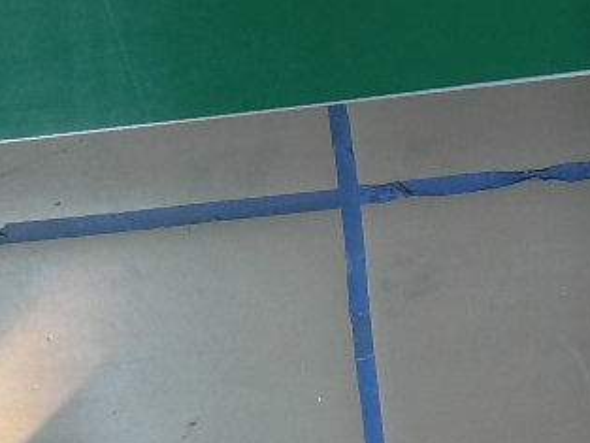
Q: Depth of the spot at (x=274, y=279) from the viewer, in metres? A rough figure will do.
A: 0.45 metres.
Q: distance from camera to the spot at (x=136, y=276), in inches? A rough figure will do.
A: 18 inches.
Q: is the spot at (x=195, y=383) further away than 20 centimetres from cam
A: Yes.
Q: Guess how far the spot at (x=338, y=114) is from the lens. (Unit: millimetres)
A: 438 millimetres.
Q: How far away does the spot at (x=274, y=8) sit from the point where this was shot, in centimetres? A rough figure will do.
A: 36 centimetres.
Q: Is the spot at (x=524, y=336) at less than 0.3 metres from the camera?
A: No.
